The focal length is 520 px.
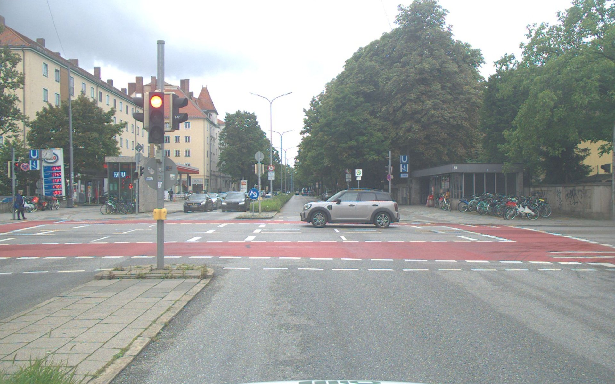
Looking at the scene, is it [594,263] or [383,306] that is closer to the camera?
[383,306]

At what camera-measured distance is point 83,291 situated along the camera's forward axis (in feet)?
25.1

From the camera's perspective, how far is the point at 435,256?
40.0 ft

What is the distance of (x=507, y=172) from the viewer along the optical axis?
115 feet

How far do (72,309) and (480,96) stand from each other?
45.9m

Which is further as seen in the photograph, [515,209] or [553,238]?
[515,209]

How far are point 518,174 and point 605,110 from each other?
27.4ft

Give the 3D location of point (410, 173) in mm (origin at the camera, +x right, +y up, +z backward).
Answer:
(8951, 1314, -47451)

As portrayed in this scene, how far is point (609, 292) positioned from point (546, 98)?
770 inches

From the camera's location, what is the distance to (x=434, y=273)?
32.3 ft

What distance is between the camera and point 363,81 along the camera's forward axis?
52145 millimetres

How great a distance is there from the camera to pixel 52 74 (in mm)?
61200

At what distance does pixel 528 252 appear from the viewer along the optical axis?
1294 cm

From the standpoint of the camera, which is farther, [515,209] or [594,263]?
[515,209]

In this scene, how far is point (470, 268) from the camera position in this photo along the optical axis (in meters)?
10.4

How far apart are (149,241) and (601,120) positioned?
23.6 meters

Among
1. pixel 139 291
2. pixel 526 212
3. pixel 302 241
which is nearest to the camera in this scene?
pixel 139 291

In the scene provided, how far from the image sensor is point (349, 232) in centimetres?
1934

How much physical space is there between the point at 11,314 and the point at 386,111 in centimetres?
4620

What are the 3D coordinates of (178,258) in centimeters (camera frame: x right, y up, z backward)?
(-309, -153, -1197)

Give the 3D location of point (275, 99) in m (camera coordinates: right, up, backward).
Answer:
(-3.52, 8.22, -49.89)

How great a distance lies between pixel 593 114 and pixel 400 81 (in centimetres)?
1732

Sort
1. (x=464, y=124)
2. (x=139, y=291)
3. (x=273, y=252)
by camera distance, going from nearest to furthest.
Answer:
1. (x=139, y=291)
2. (x=273, y=252)
3. (x=464, y=124)
